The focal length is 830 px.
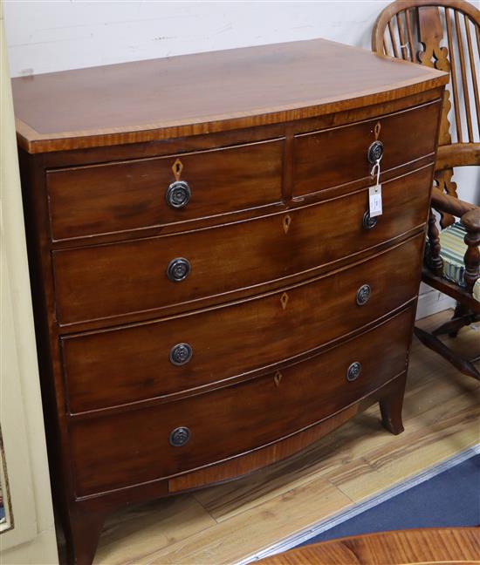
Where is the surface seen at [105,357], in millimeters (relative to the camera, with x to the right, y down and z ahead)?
(-302, 167, 1849)

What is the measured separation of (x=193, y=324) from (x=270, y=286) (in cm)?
21

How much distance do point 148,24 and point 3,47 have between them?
779 mm

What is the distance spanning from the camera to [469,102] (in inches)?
110

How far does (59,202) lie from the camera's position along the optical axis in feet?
5.43

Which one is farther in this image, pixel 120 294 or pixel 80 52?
pixel 80 52

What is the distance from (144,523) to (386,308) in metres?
0.90

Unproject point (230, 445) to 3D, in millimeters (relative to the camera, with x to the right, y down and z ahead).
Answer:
(-24, 421, 2127)

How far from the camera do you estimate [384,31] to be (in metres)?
2.57

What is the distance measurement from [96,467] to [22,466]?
179mm

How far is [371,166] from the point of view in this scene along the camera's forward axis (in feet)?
6.70

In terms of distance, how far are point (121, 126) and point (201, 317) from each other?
0.49 metres

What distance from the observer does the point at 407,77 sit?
2082mm

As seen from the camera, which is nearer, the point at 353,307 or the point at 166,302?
the point at 166,302

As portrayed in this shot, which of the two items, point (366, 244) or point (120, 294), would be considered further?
point (366, 244)

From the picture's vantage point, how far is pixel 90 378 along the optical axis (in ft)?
6.09

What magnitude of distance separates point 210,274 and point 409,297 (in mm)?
775

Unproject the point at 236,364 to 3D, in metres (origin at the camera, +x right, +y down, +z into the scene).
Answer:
(-0.01, 0.20, 2.02)

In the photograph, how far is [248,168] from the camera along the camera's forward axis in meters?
1.81

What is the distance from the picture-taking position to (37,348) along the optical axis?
1.92m

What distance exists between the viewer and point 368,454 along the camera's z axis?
2.56 m
